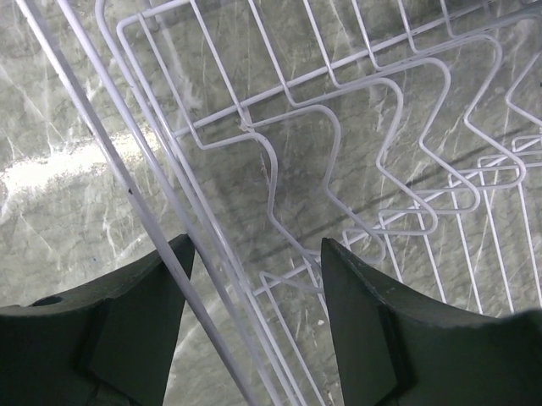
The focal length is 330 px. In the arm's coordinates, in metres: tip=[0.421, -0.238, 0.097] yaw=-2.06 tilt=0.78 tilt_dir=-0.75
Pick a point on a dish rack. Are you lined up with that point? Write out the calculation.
Dish rack: pixel (460, 202)
Where the gripper would land if lowered vertically: (232, 215)
Offset right in the picture ≈ 0.187 m
Offset up in the picture ≈ 0.006 m
Picture right, in the arm's axes = (cos(yaw), sin(yaw)) = (cos(-2.06), sin(-2.06)) = (-0.470, -0.883)
Picture up, in the arm's axes = (-sin(yaw), cos(yaw)) = (0.883, -0.470)
Move = offset right × picture right + offset up × picture up = 0.187 × (-0.470, -0.883) + 0.006 × (0.883, -0.470) = (-0.083, -0.168) m
Goal = tip + move = (0.421, -0.238) + (-0.083, -0.168) = (0.338, -0.406) m
Length of the move = √((-0.083)² + (-0.168)²) = 0.187 m
Lined up (within 0.02 m)? 0.187 ≥ 0.02, so no
